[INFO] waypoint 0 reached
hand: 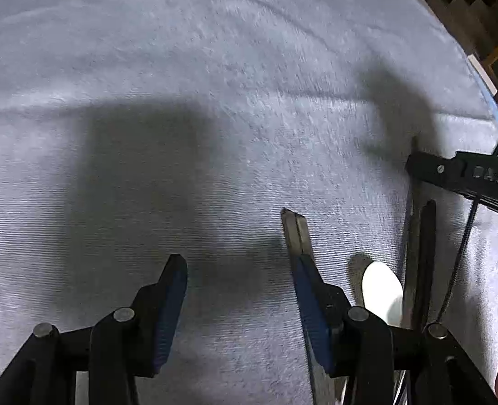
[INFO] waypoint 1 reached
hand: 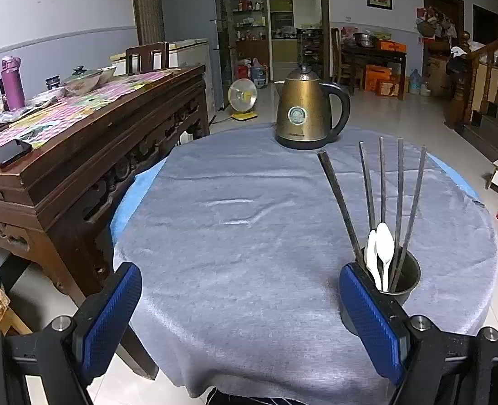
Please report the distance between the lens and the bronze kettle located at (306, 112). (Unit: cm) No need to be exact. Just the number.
70
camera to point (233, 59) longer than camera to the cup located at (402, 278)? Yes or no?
yes
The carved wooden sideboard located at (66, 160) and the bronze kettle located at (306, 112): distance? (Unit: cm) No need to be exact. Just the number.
58
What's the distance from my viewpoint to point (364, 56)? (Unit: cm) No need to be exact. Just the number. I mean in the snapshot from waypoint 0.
24
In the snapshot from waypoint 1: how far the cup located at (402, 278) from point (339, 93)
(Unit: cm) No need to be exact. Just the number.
55
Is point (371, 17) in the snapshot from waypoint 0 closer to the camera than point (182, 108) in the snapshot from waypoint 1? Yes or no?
yes
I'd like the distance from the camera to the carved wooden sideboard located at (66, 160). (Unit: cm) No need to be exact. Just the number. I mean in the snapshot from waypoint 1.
40
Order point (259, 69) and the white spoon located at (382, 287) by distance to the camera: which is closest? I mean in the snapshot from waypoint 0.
white spoon located at (382, 287)
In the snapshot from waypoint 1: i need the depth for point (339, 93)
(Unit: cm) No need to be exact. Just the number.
68
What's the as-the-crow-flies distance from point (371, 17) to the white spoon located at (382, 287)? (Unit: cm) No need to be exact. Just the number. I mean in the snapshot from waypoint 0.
32
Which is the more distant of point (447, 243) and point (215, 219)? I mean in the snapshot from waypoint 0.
point (447, 243)
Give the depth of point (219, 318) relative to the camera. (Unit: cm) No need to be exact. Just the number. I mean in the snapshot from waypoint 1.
34
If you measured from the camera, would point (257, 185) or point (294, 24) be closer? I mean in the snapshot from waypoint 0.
point (257, 185)
